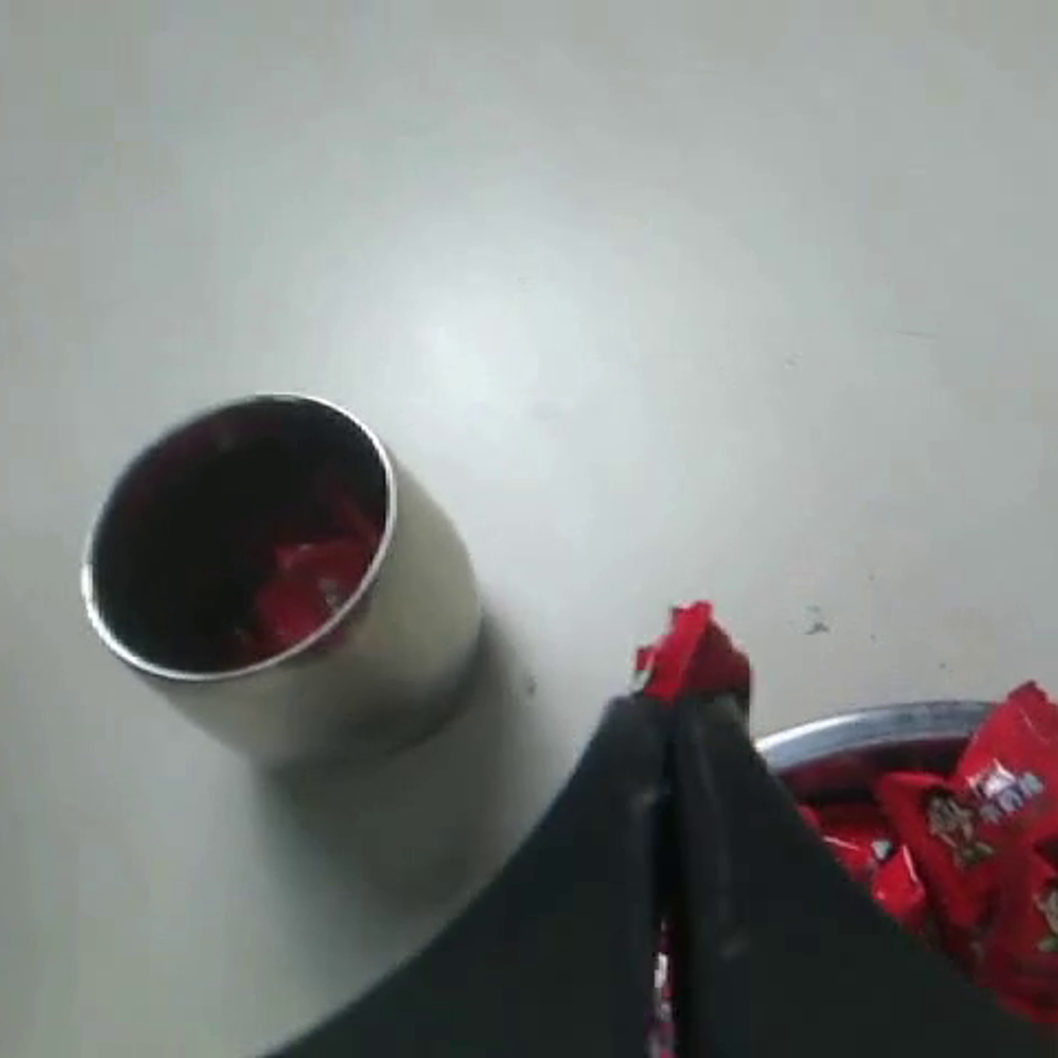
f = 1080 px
Which way should a virtual pan shift the view, right or left, so that the steel bowl at (834,759) drifts toward the centre? Answer: right
Is it true that the cup is anywhere but the left half of the image? Answer: no
If the robot was trying to centre the cup, did its aim overshoot to the right? Answer: yes
